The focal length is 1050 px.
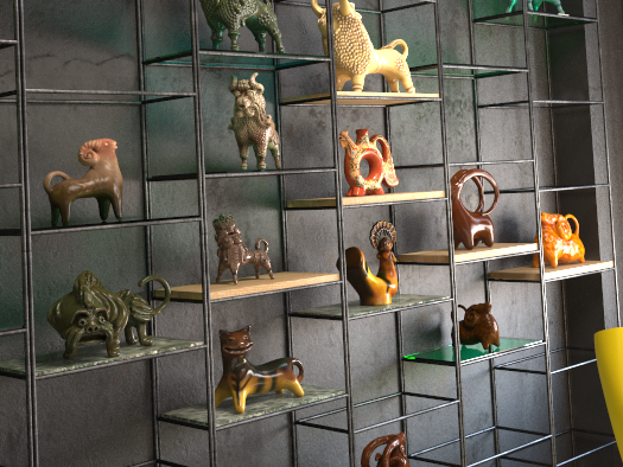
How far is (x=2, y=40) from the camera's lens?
249cm

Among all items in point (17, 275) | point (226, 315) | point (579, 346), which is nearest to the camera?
point (17, 275)

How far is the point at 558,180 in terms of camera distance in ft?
14.4

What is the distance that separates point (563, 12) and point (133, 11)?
6.16ft

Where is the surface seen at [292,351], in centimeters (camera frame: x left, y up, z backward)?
(6, -37, -342)

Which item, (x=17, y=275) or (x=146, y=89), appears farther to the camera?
(x=146, y=89)

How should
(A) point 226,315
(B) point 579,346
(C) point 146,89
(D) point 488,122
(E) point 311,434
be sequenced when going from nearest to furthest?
(C) point 146,89
(A) point 226,315
(E) point 311,434
(D) point 488,122
(B) point 579,346

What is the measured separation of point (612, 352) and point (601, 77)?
157 cm

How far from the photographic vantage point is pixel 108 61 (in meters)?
2.98

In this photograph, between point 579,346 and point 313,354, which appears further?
point 579,346

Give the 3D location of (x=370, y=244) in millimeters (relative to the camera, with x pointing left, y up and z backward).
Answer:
(-206, -38, -3656)

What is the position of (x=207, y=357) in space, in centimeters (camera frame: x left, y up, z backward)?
(27, -32, -288)

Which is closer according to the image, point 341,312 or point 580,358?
point 341,312

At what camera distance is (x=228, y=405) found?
313 cm

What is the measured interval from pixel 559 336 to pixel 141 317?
7.04 feet

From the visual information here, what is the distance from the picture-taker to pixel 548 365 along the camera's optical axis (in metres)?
3.88

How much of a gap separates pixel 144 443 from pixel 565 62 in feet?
7.73

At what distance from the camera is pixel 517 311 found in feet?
13.8

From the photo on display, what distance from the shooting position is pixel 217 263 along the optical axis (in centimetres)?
323

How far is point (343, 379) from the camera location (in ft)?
11.7

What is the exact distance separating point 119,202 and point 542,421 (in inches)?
88.3

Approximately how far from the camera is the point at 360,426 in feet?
11.9

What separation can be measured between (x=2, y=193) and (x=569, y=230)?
222 cm
